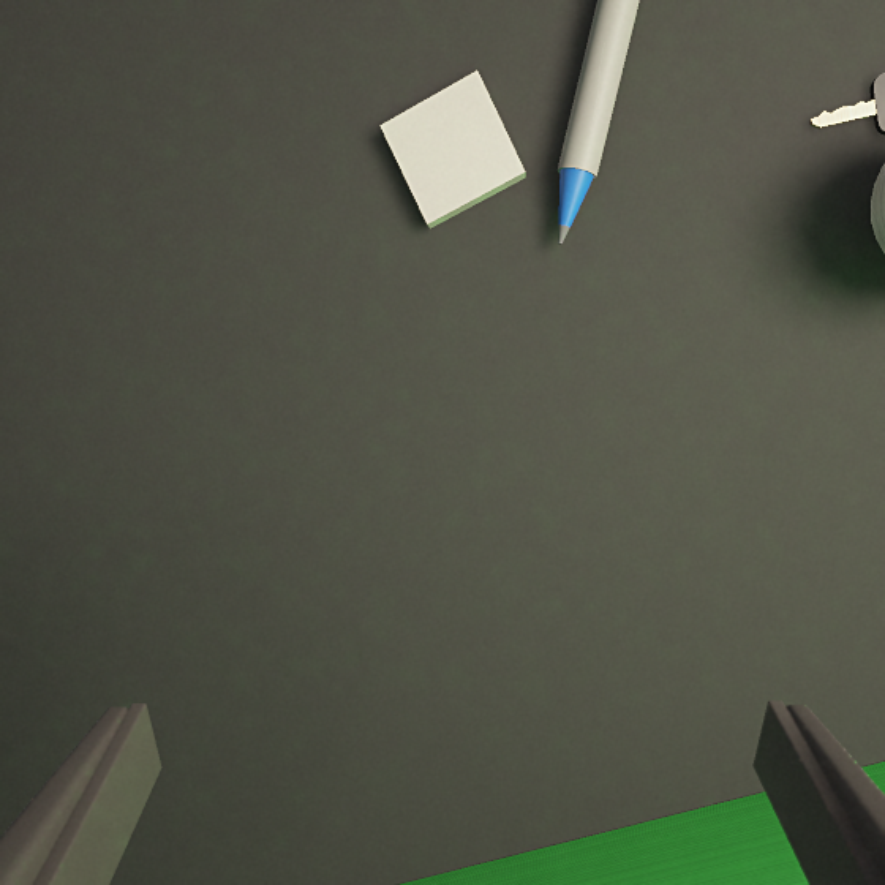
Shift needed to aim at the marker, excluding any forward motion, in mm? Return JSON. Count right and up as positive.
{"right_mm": 58, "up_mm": 98}
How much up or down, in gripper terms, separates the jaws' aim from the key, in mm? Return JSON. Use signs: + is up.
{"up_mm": 96}
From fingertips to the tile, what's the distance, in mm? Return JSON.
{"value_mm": 259}
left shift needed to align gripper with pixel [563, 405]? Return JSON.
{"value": false}
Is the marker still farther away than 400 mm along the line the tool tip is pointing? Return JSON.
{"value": false}
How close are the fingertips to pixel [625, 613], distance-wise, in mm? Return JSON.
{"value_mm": 230}
